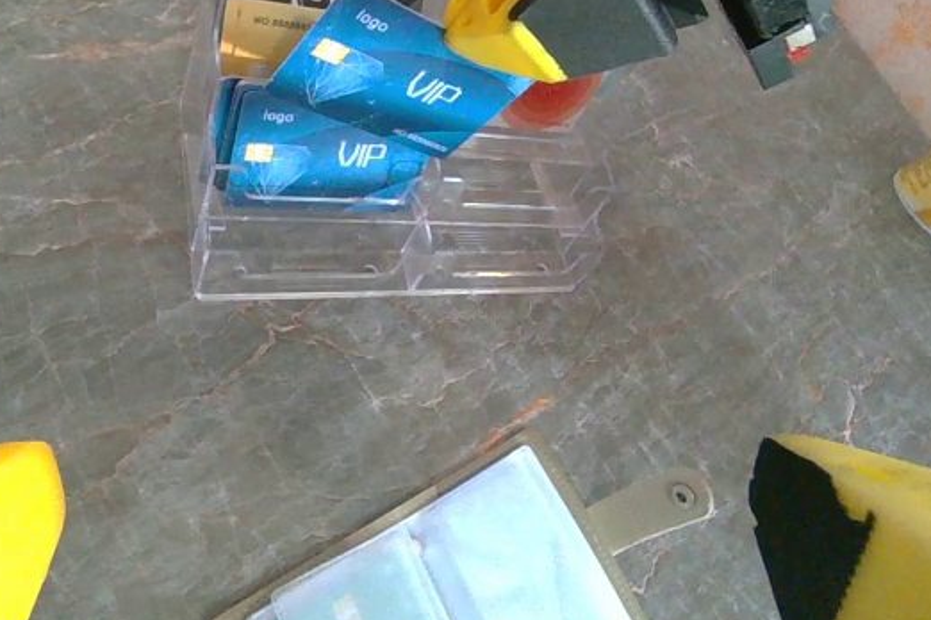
Q1. How far to the left or right of where the gripper is pointing is the blue VIP card seen at (371, 66), in centimeters? Roughly is fine.
A1. left: 1

Q2. Along the gripper's pointing direction, how far is the fingertip plane from the blue VIP card seen at (371, 66), in centimeters? Roughly is fine.
A2. 17

